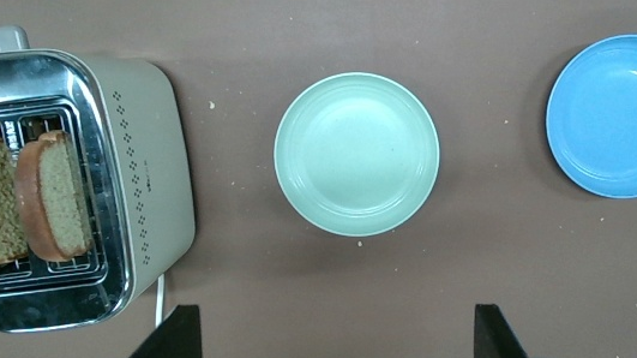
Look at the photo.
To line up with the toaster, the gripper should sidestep left.
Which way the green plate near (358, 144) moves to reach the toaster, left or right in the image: left.
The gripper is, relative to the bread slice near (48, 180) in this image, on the right.
